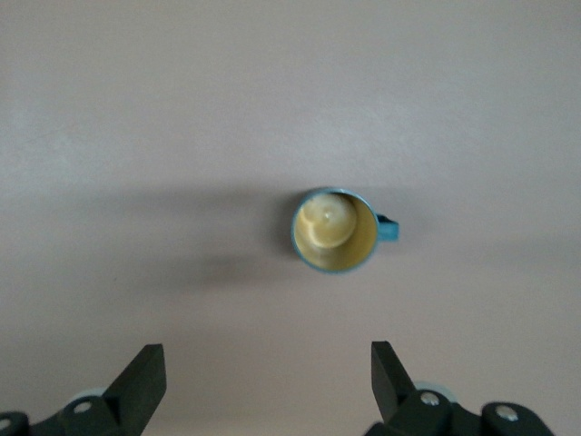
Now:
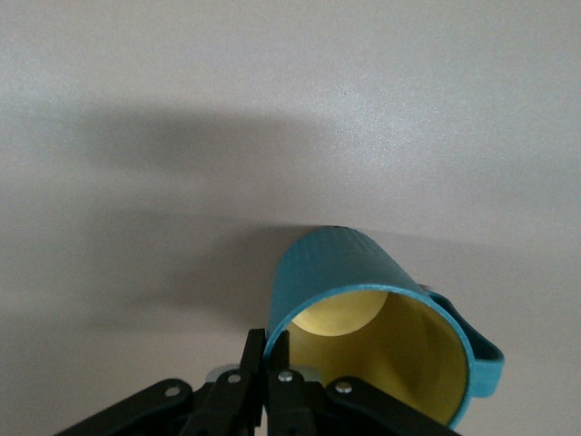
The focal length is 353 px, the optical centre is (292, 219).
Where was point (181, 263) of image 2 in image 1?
[247, 217]
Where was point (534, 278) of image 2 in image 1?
[436, 197]
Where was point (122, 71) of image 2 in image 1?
[210, 125]
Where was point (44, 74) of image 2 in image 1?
[174, 132]
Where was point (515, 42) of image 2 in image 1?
[394, 81]
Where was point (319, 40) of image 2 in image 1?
[300, 96]
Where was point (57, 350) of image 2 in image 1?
[185, 277]
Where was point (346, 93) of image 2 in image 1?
[317, 117]
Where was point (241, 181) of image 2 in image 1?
[273, 168]
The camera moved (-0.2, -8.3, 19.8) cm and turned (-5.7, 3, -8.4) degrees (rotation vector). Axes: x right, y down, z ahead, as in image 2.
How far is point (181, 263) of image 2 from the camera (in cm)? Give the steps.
In image 1: (247, 217)
Lens distortion: small
With the camera's turn undone = (247, 217) rotated by (5.7, -3, 8.4) degrees = (231, 174)
Disparity in y = 174 - 263 = -89 px
Pixels from centre = 174 - 219 = -45 px
Depth = (focal length * move down - pixels from centre * move ahead) / disparity = (353 * (-8.3) - (-45) * 19.8) / (-89) = (-2929.9 - (-891)) / (-89) = -2038.9 / (-89) = 22.9 cm
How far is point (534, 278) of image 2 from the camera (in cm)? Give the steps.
In image 1: (436, 197)
Lens distortion: small
With the camera's turn undone = (436, 197) rotated by (5.7, -3, 8.4) degrees = (420, 182)
Disparity in x = 420 - 534 = -114 px
Pixels from centre = 420 - 292 = 128 px
Depth = (focal length * move right - pixels from centre * move ahead) / disparity = (353 * (-0.2) - 128 * 19.8) / (-114) = (-70.6 - 2534.4) / (-114) = -2605 / (-114) = 22.9 cm
